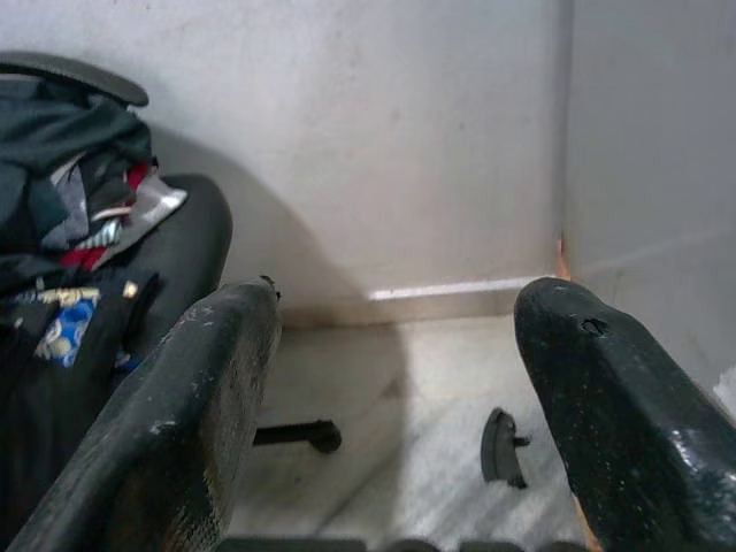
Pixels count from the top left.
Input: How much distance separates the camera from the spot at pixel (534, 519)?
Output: It's 693 millimeters away.
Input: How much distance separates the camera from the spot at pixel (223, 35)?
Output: It's 618 millimeters away.
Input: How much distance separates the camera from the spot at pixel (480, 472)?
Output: It's 761 millimeters away.
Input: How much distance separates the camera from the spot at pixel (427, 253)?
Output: It's 851 millimeters away.
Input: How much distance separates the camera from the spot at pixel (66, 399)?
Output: It's 401 millimeters away.
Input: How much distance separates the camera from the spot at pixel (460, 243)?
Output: It's 830 millimeters away.
